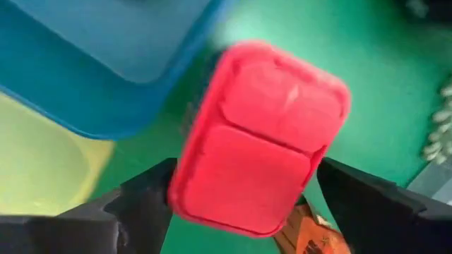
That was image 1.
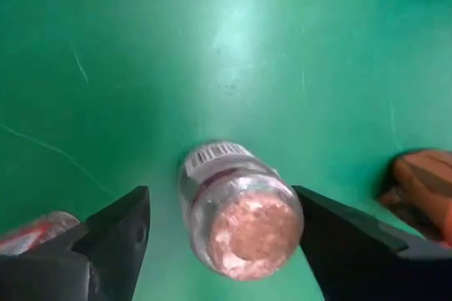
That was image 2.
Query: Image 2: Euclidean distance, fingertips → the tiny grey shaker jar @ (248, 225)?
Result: 1.0 in
